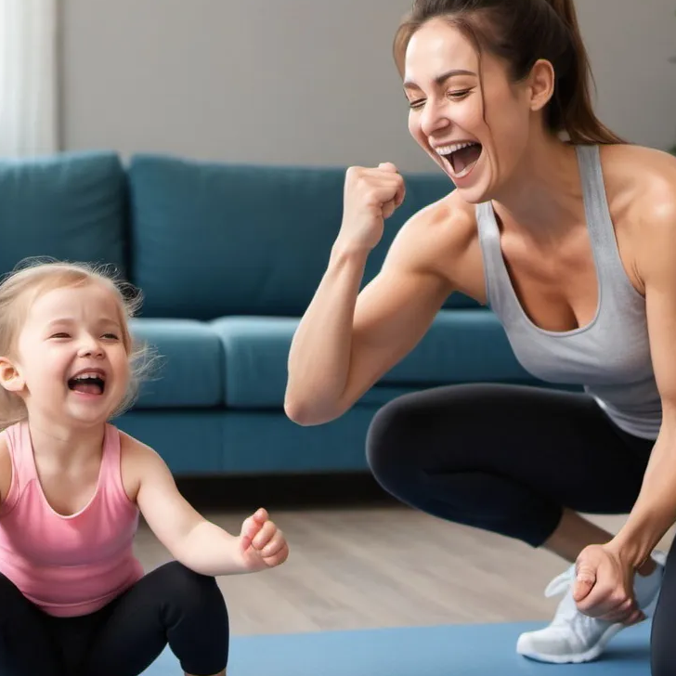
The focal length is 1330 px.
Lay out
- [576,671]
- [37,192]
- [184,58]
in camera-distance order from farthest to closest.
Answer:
1. [184,58]
2. [37,192]
3. [576,671]

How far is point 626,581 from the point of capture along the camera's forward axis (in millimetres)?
1480

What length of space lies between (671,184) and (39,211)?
2346 mm

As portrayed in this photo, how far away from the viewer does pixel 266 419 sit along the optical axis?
122 inches

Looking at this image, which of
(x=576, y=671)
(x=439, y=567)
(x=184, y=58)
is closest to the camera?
(x=576, y=671)

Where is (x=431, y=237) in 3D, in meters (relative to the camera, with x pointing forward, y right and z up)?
(1.78, 0.12, 0.13)

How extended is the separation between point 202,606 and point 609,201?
2.27ft

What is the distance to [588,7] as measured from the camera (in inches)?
189

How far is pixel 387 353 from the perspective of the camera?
1.79 metres

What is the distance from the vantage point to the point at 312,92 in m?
4.50

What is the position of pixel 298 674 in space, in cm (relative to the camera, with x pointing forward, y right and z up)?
(173, -5, -44)

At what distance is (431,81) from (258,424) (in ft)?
5.38

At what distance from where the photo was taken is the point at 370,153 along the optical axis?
4582mm

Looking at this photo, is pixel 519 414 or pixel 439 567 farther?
pixel 439 567

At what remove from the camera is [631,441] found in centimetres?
189

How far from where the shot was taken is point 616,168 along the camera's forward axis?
1.66 metres

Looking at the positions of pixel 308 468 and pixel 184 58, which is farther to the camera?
pixel 184 58

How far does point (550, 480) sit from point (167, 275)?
1.99 meters

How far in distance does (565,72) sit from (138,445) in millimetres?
688

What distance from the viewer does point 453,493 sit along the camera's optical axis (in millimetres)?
1907

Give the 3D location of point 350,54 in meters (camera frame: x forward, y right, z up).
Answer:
(4.53, 0.04, 0.95)

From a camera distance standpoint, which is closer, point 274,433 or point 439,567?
point 439,567

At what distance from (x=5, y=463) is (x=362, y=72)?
10.6 ft
